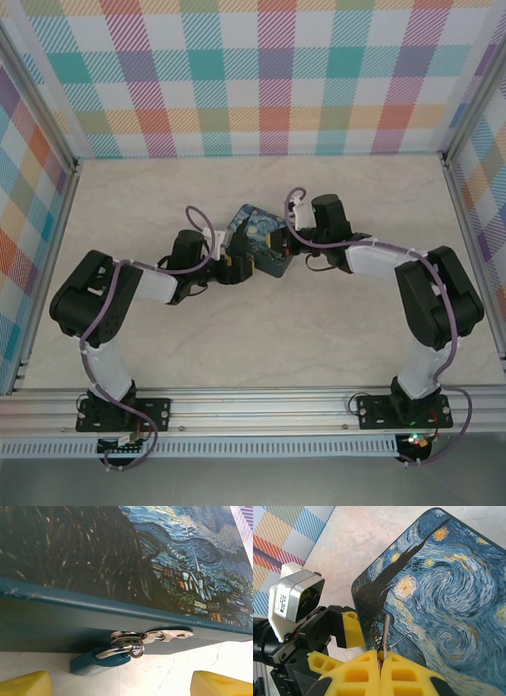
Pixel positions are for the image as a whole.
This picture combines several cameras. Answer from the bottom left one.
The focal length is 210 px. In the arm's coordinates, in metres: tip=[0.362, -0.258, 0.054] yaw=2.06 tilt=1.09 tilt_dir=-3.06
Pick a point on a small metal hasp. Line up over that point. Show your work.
Small metal hasp: pixel (167, 634)
Going straight down, the gripper lands at: (85, 689)
Gap right in the image ≈ -0.003 m
Gap up in the image ≈ 0.013 m
Image right, in the arm's axes = (cos(yaw), sin(yaw)) = (cos(2.06), sin(2.06)) = (-0.470, 0.883)
Image up, in the arm's axes = (-sin(yaw), cos(yaw)) = (-0.883, -0.470)
Move = gap right * image right + gap up * image up = -0.003 * (-0.470, 0.883) + 0.013 * (-0.883, -0.470) = (-0.010, -0.009) m
Target = tip + move = (0.362, -0.258) + (-0.010, -0.009) = (0.352, -0.267) m
Length of the move = sqrt((-0.010)^2 + (-0.009)^2) = 0.013 m
Lined up before moving (within 0.02 m)? 0.013 < 0.02, so yes
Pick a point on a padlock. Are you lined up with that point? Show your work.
Padlock: pixel (92, 662)
Going straight down, the gripper lands at: (85, 689)
Gap right in the image ≈ -0.011 m, ignoring height (the point only appears right of the landing spot because of the viewpoint)
Gap up in the image ≈ 0.009 m
Image right, in the arm's axes = (cos(yaw), sin(yaw)) = (cos(2.06), sin(2.06)) = (-0.470, 0.883)
Image up, in the arm's axes = (-sin(yaw), cos(yaw)) = (-0.883, -0.470)
Move = gap right * image right + gap up * image up = -0.011 * (-0.470, 0.883) + 0.009 * (-0.883, -0.470) = (-0.003, -0.014) m
Target = tip + move = (0.362, -0.258) + (-0.003, -0.014) = (0.359, -0.272) m
Length of the move = sqrt((-0.003)^2 + (-0.014)^2) = 0.014 m
Lined up (within 0.02 m)? 0.014 < 0.02, so yes
